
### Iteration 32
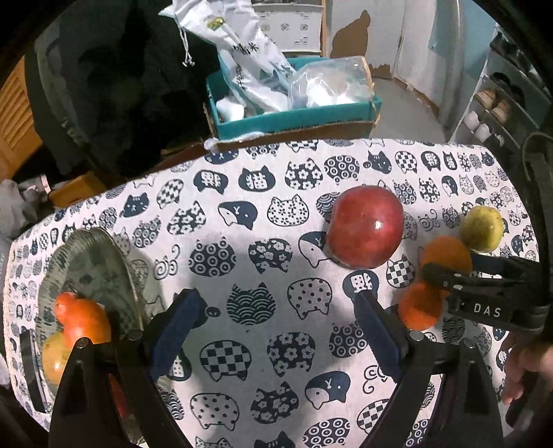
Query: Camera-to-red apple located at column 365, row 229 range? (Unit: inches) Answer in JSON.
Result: {"answer_in": 5.6}

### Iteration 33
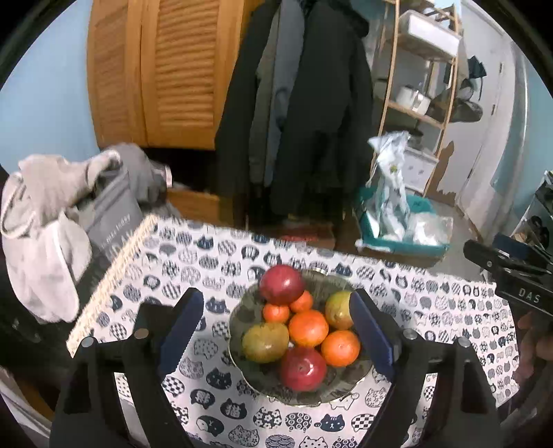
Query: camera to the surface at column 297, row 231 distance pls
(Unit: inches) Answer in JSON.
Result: {"answer_in": 34.2}
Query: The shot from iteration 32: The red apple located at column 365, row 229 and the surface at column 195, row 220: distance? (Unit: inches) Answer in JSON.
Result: {"answer_in": 5.8}
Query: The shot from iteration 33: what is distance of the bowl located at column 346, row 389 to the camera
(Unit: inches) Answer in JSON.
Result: {"answer_in": 9.4}
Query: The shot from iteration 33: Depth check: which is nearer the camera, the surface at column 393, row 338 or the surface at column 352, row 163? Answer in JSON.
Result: {"answer": "surface at column 393, row 338"}
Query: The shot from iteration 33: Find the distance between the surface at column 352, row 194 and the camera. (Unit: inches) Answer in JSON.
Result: {"answer_in": 26.3}
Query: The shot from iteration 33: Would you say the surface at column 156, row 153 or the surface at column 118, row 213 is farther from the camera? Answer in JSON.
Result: {"answer": "surface at column 156, row 153"}
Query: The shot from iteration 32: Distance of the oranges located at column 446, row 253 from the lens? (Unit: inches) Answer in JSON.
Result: {"answer_in": 5.8}
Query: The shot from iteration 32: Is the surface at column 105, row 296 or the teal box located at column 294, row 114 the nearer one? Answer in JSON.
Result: {"answer": "surface at column 105, row 296"}
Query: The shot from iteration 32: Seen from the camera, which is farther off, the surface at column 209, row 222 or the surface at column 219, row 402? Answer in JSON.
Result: {"answer": "surface at column 209, row 222"}
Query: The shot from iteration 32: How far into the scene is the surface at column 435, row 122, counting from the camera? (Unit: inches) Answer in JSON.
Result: {"answer_in": 37.2}
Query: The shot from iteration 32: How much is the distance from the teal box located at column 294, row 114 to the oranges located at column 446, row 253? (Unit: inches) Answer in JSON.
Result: {"answer_in": 12.4}
